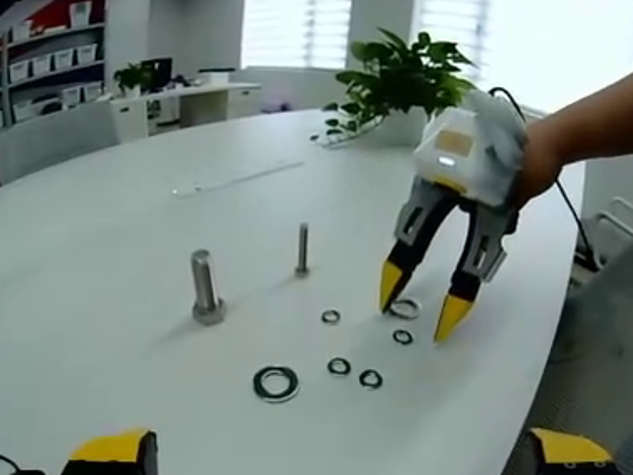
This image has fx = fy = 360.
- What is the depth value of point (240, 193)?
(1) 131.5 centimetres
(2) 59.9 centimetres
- (2) 59.9 centimetres
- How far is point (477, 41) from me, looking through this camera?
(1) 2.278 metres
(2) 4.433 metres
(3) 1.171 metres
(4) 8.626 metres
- (1) 2.278 metres
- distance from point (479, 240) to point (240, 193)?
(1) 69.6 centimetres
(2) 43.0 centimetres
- (2) 43.0 centimetres
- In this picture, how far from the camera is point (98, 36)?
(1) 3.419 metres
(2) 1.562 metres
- (1) 3.419 metres
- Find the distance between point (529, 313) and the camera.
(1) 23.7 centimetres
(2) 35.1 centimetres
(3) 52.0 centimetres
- (2) 35.1 centimetres
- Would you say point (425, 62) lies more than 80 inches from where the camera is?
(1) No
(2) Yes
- (1) No
